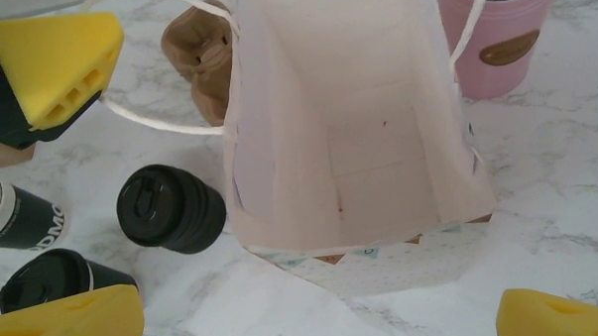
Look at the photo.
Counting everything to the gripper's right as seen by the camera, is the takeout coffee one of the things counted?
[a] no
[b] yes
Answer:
[a] no
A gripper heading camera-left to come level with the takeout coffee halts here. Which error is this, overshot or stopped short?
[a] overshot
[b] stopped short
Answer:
[b] stopped short
